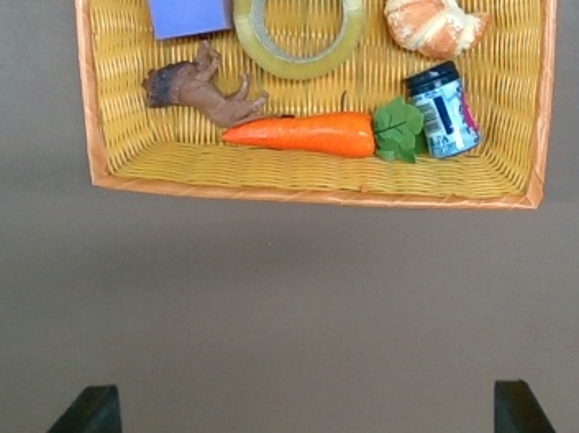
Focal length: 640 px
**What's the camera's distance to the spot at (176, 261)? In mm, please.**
Looks like 649 mm.

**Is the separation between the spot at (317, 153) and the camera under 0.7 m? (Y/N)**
Y.

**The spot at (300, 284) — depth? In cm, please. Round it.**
Depth: 64 cm.

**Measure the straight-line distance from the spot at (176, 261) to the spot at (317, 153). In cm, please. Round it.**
Roughly 18 cm.

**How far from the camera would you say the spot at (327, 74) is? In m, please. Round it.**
Approximately 0.59 m.

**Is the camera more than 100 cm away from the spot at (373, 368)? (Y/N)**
N.

